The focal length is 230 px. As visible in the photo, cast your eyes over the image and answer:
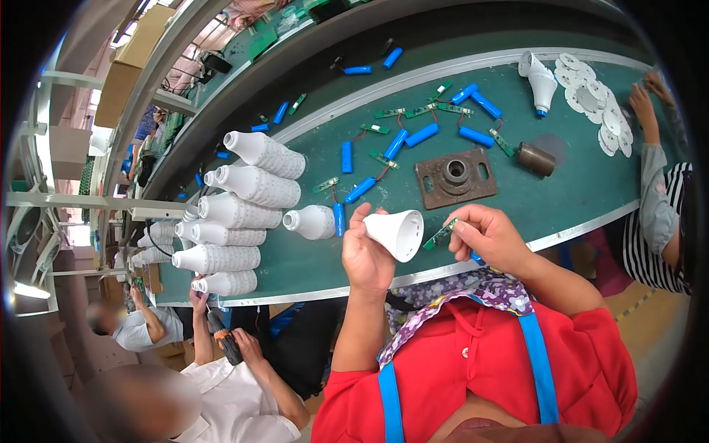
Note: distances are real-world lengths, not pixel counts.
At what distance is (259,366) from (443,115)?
2.706ft

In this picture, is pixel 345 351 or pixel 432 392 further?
pixel 345 351

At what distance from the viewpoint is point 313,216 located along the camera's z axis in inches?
15.70

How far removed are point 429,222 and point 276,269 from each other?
360mm

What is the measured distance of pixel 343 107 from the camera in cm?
45.1

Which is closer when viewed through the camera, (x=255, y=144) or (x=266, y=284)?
(x=255, y=144)

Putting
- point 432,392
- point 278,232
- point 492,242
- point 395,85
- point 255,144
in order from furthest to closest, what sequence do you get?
point 278,232
point 395,85
point 255,144
point 492,242
point 432,392

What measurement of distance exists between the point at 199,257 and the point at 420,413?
1.487 ft

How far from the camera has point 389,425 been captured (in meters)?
0.159

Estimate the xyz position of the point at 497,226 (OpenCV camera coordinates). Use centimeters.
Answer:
(16.4, -0.6, 22.1)

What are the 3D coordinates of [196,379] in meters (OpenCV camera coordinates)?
(-0.518, 0.488, 0.491)

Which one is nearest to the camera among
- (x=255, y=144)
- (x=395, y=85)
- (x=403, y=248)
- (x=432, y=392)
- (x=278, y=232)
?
(x=432, y=392)

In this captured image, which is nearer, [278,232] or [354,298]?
[354,298]

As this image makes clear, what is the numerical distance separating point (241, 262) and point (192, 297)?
33.8 cm

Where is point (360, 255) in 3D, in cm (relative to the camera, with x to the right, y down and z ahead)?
(0.8, 3.0, 28.3)

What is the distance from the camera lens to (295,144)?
1.652ft

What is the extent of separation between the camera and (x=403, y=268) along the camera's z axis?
40.2 centimetres

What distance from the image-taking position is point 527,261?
20.8 centimetres

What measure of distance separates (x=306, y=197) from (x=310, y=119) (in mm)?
188

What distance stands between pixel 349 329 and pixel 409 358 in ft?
0.387

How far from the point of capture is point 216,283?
44.1cm

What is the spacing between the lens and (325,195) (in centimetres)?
46.9

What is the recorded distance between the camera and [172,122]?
0.804 m
